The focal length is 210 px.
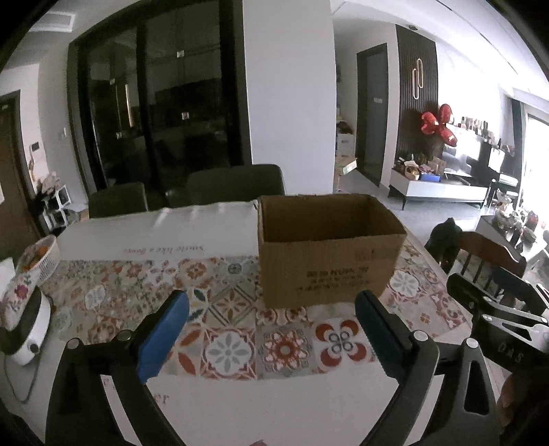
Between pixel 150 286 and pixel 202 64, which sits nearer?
pixel 150 286

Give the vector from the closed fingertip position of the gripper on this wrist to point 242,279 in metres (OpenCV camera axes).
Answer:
(-0.060, 0.059, 0.292)

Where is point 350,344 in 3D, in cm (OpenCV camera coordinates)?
(12.5, 17.7, 28.8)

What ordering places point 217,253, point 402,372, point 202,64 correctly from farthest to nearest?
point 202,64 → point 217,253 → point 402,372

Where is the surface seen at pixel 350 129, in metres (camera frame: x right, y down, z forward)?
(1.372, -1.816, 3.174)

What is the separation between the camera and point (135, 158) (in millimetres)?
1373

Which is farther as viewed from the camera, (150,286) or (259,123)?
(259,123)

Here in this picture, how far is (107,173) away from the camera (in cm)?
141.5

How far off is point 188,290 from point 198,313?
0.221 ft

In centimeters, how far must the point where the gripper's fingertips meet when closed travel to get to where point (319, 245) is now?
15.8

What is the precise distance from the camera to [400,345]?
0.063 metres

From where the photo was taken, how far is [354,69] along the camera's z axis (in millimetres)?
2456

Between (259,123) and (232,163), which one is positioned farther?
(232,163)

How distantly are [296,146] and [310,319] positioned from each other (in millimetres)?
1249

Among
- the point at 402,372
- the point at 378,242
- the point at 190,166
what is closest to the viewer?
the point at 402,372

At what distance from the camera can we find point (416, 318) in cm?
30.3

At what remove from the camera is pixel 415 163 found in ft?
6.153

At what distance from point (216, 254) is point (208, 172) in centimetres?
36.4

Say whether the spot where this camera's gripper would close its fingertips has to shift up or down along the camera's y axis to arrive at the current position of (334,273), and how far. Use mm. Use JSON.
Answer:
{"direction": "down", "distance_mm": 26}

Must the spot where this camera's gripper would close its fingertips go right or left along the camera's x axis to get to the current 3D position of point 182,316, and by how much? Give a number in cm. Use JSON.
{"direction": "left", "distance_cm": 4.9}

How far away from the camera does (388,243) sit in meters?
0.278

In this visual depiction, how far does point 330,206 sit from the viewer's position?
39.9cm

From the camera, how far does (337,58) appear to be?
109.19 inches

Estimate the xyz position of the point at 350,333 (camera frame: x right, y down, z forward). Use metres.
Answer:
(0.129, 0.166, 0.303)

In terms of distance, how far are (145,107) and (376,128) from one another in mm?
3067

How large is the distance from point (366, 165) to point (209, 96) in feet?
9.488

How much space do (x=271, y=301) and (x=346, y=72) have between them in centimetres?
398.8
